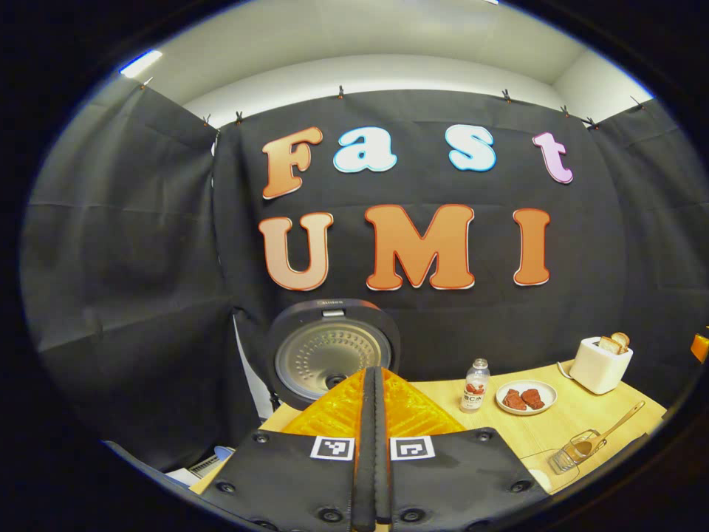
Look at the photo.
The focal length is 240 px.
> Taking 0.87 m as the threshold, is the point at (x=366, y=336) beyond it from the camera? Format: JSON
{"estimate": false}
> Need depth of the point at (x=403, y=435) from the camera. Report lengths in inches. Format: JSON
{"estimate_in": 2.8}
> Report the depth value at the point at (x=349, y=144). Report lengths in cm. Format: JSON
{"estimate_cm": 80.7}
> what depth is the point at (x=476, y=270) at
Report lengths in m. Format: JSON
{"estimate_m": 0.717}
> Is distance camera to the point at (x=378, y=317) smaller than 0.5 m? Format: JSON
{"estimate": true}
